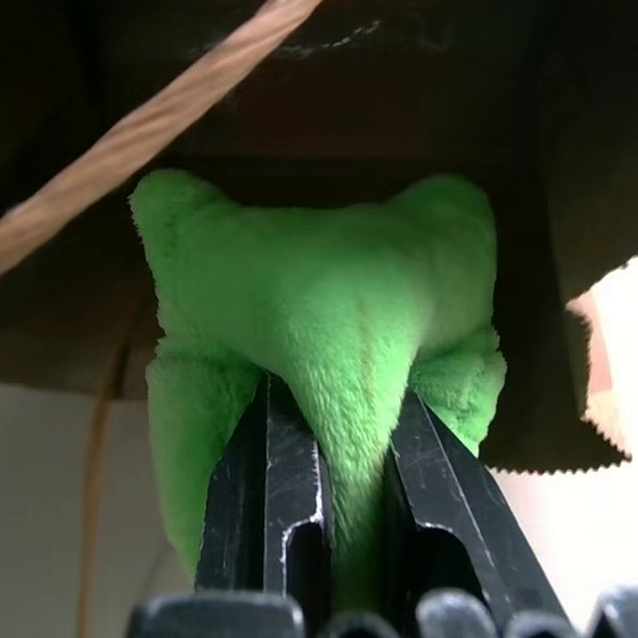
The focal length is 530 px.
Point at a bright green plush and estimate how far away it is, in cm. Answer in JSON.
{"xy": [359, 302], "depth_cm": 7.2}
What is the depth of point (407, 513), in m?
0.06
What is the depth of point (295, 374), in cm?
6.9
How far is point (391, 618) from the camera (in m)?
0.06
